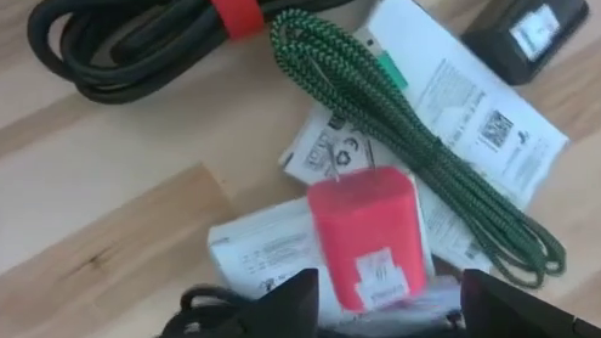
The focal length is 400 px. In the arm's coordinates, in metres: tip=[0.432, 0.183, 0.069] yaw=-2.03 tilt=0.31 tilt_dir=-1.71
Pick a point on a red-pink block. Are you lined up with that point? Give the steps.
Red-pink block: pixel (366, 238)
Where the gripper would land: (373, 261)
Offset right in the picture ≈ -0.003 m
Offset up in the picture ≈ 0.008 m
Picture right, in the arm's axes = (cos(yaw), sin(yaw)) = (cos(-2.03), sin(-2.03)) = (-0.443, -0.896)
Picture up, in the arm's axes = (-sin(yaw), cos(yaw)) = (0.896, -0.443)
Move = offset right · picture right + offset up · picture up = -0.003 · (-0.443, -0.896) + 0.008 · (0.896, -0.443) = (0.008, -0.001) m
Goal = tip + move = (0.432, 0.183) + (0.008, -0.001) = (0.440, 0.182) m
Length of the move = √(0.008² + (-0.001)²) = 0.008 m
Lined up (within 0.02 m)? 0.008 < 0.02, so yes
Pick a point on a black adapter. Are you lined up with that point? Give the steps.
Black adapter: pixel (526, 29)
Where the gripper would land: (373, 261)
Offset right in the picture ≈ 0.075 m
Offset up in the picture ≈ 0.077 m
Picture right, in the arm's axes = (cos(yaw), sin(yaw)) = (cos(-2.03), sin(-2.03)) = (-0.443, -0.896)
Picture up, in the arm's axes = (-sin(yaw), cos(yaw)) = (0.896, -0.443)
Move = offset right · picture right + offset up · picture up = 0.075 · (-0.443, -0.896) + 0.077 · (0.896, -0.443) = (0.036, -0.101) m
Goal = tip + move = (0.432, 0.183) + (0.036, -0.101) = (0.468, 0.082) m
Length of the move = √(0.036² + (-0.101)²) = 0.107 m
Lined up (within 0.02 m)? 0.107 ≥ 0.02, so no
